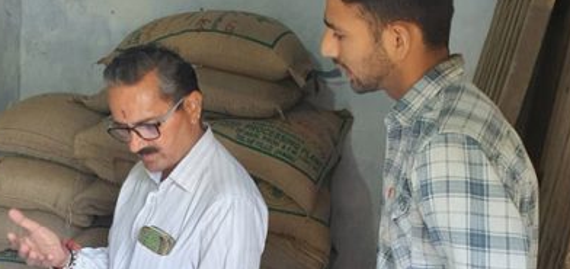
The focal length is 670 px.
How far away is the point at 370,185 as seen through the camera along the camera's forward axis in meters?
2.44

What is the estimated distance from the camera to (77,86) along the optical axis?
2674 millimetres

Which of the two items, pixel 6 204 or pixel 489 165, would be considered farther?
pixel 6 204

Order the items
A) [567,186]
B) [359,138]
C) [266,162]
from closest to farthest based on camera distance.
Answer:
[567,186] < [266,162] < [359,138]

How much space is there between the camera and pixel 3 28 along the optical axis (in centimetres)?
258

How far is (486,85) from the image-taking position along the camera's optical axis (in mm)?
1974

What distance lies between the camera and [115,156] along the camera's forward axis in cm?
200

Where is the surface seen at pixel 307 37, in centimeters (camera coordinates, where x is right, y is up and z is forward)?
(8, 36, 248)

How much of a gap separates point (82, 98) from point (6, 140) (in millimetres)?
288

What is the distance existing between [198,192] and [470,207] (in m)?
0.60

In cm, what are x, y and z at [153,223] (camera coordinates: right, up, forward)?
(-27, -18, 134)

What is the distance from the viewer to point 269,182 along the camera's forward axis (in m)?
1.96

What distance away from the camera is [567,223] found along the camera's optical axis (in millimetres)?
1199

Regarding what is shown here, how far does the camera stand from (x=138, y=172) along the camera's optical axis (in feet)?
4.99

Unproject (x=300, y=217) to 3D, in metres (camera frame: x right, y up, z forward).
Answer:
(0.04, -0.25, 1.98)

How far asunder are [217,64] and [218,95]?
0.11 m

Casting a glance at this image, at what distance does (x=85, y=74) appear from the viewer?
2668mm

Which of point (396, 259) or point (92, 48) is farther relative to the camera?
point (92, 48)

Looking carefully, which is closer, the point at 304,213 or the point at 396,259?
the point at 396,259

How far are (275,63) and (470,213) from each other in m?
1.28

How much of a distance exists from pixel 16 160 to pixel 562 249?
172 centimetres

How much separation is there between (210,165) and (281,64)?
0.79m

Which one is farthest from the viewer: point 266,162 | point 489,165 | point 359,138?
point 359,138
